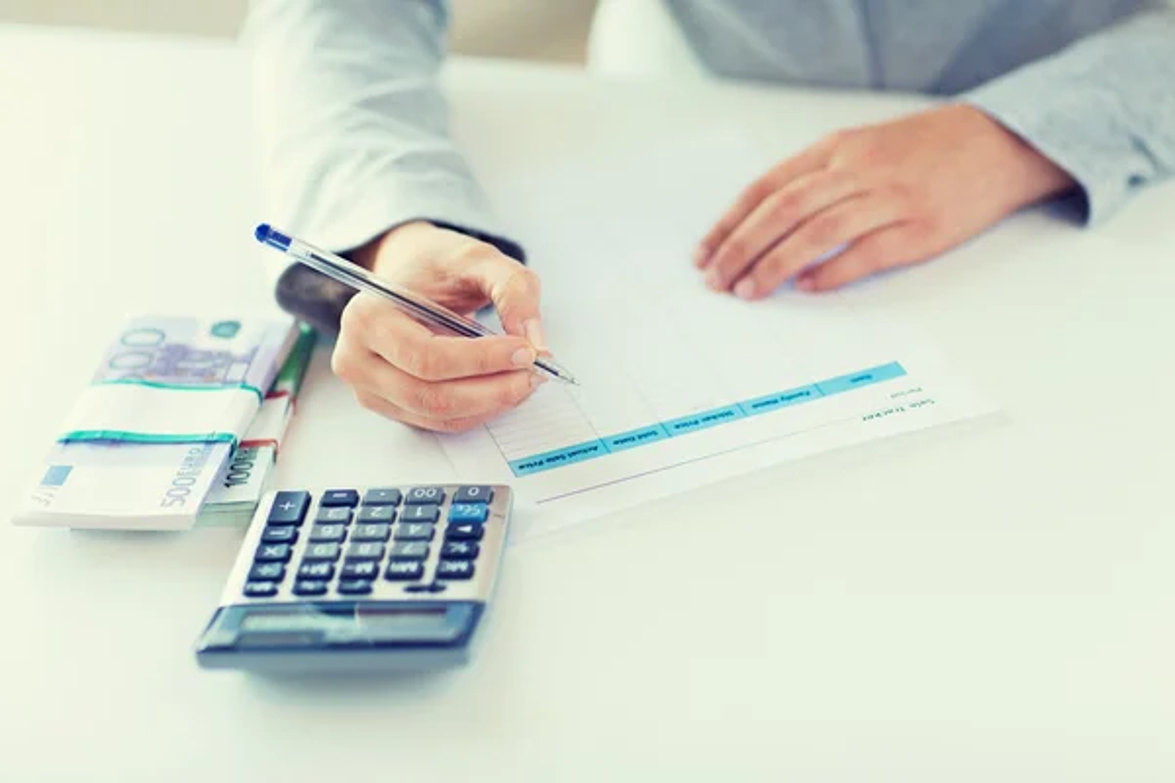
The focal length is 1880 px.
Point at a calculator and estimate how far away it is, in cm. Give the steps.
Position in the image: (361, 580)
Opposite edges: (208, 623), (506, 533)
Span in pixels = √((506 − 208)² + (623 − 533)²) = 311 px
True span ≈ 11.1 cm
Distance from the camera = focal length × true span ÷ span in pixels = 1880 × 11.1 ÷ 311 = 67.1 cm
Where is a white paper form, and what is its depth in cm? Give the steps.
Position in the image: (690, 368)
Opposite edges: (443, 443), (929, 349)
Span in pixels = √((929 − 443)² + (443 − 349)²) = 495 px
True span ≈ 20.3 cm
Distance from the camera = focal length × true span ÷ span in pixels = 1880 × 20.3 ÷ 495 = 77.1 cm
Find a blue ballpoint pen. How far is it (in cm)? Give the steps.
Position in the image: (388, 290)
Opposite edges: (255, 231), (576, 384)
Span in pixels = √((576 − 255)² + (384 − 231)²) = 356 px
True span ≈ 14.0 cm
Distance from the camera = focal length × true span ÷ span in pixels = 1880 × 14.0 ÷ 356 = 73.9 cm
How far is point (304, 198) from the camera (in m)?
0.856
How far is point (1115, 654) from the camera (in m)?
0.661
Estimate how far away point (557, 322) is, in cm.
80.8
